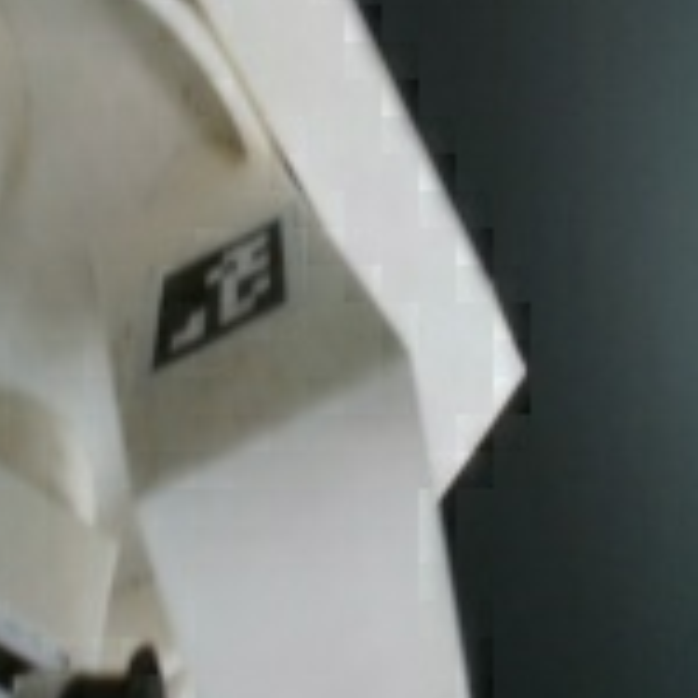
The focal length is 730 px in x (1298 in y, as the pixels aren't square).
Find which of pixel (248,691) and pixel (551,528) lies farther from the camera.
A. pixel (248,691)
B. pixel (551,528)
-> B
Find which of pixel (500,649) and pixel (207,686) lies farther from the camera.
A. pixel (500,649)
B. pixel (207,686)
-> A
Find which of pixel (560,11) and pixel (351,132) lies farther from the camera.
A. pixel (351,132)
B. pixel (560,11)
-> B
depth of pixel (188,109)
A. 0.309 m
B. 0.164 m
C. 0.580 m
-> B
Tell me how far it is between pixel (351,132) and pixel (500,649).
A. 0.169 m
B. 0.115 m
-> B
